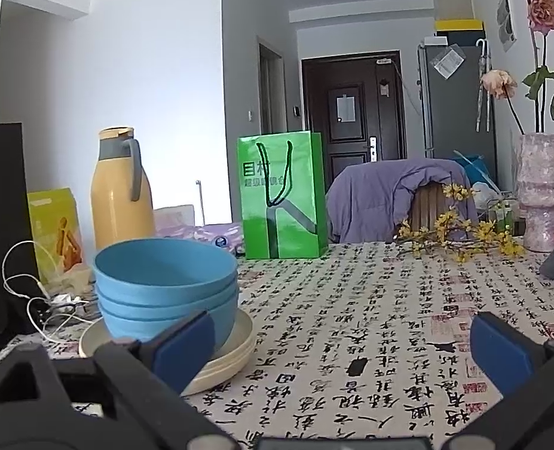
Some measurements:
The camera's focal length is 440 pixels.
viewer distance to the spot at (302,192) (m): 0.91
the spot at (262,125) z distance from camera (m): 3.89
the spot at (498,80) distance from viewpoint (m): 0.77
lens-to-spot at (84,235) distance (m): 3.64
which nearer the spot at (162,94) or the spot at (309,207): spot at (309,207)
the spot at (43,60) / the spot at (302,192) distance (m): 3.77
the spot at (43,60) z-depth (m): 3.55
